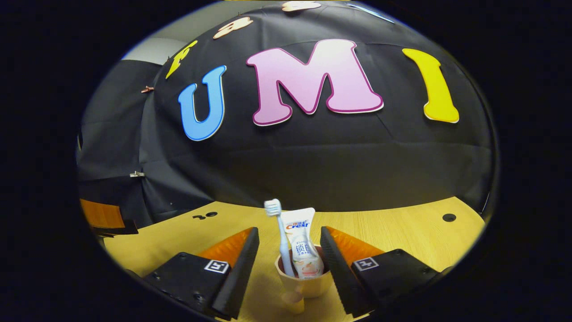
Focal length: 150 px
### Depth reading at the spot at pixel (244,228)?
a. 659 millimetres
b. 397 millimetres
b.

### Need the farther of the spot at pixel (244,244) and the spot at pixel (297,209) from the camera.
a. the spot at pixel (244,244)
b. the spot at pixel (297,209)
b.

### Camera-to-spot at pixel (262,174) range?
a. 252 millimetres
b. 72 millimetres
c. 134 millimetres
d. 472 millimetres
d.

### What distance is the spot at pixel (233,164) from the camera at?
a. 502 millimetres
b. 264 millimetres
a.

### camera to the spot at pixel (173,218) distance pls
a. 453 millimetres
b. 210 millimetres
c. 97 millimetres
a.

